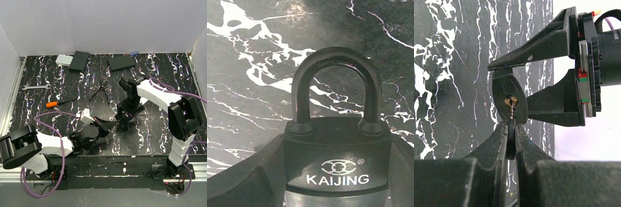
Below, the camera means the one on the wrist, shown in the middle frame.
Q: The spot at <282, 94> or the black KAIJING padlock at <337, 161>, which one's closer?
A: the black KAIJING padlock at <337, 161>
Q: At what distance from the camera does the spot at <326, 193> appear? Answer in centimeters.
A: about 13.6 cm
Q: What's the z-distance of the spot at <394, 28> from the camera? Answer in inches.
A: about 6.2 in
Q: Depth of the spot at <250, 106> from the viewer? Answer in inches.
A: about 9.5 in
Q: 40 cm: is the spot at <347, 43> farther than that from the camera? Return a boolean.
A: false
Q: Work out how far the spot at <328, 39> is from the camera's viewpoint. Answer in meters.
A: about 0.170 m
